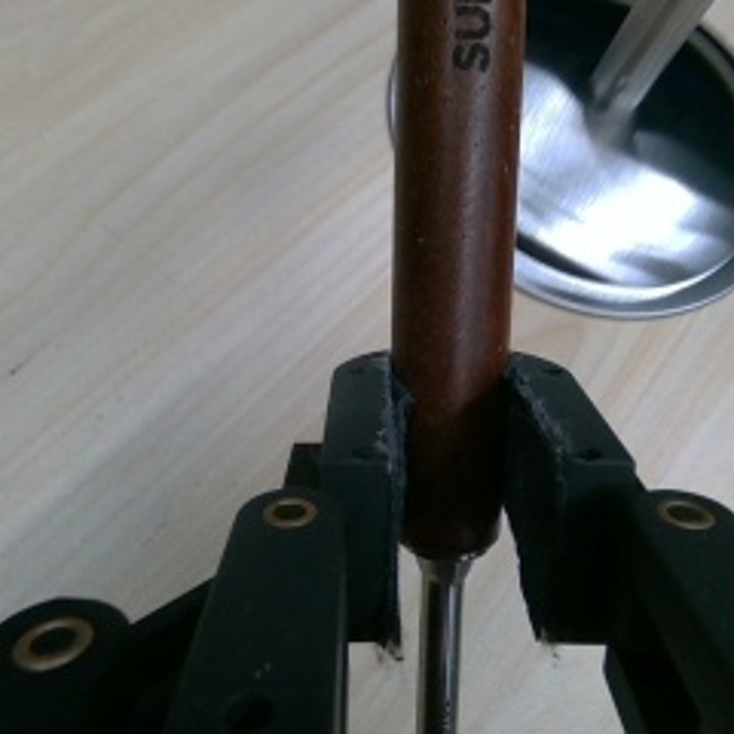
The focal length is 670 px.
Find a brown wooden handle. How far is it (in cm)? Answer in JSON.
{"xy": [457, 35], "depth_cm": 8.5}
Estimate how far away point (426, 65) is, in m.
0.086
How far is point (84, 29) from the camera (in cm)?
22.3
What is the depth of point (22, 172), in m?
0.202
